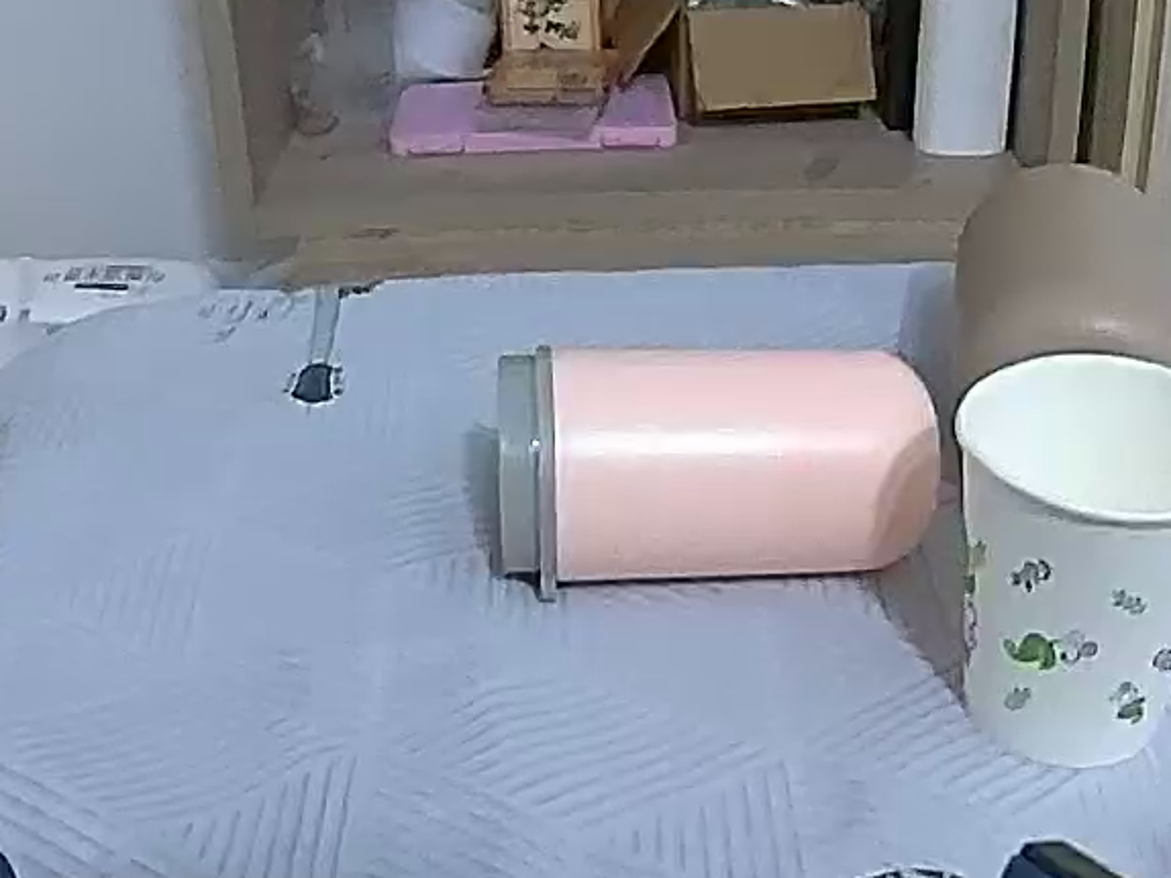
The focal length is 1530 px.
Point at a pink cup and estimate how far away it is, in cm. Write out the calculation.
Position in the image: (637, 468)
Endpoints: (718, 352), (718, 576)
Size in the image = 576 - 352 = 224 px
Real size ≈ 5.9 cm
Depth = focal length · real size / size in the image = 1530 · 5.9 / 224 = 40.3 cm
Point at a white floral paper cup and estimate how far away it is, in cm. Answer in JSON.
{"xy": [1067, 680], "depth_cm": 32.8}
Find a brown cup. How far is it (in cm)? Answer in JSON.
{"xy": [1067, 266], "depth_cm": 41.0}
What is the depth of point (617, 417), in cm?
38.1
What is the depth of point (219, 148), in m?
0.849
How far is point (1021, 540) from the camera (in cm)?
31.4
